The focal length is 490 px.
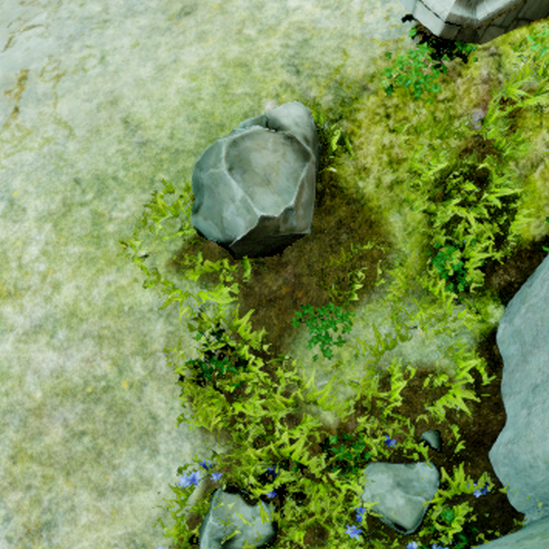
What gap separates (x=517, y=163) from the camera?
16.1 ft

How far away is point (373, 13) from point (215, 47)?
5.49ft

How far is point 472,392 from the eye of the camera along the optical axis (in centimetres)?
440

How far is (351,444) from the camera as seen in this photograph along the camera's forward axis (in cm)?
433

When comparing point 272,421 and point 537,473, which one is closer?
point 537,473

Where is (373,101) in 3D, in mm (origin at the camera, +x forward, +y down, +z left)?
(4967, -1687, -989)

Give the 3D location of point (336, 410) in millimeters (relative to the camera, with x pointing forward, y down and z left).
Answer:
(4398, 1247, -570)

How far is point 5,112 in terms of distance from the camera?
528 centimetres

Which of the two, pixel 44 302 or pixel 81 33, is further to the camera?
pixel 81 33

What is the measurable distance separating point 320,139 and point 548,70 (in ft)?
7.38

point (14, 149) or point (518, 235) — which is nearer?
point (518, 235)

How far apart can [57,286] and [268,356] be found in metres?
2.02

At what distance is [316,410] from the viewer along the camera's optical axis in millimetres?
4529

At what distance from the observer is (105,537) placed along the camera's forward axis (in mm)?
4077

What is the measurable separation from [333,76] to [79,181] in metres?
2.70

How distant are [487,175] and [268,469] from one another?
11.5ft

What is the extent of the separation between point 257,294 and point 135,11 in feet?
11.1

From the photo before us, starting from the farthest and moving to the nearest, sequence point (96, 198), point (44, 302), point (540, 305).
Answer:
point (96, 198) > point (44, 302) > point (540, 305)

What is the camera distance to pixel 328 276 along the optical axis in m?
4.82

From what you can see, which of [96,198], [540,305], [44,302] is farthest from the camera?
[96,198]

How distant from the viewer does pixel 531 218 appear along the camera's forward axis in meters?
4.58

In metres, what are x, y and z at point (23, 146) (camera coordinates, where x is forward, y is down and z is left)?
(5.10, -1.24, 2.46)

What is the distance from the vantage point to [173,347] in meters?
4.54
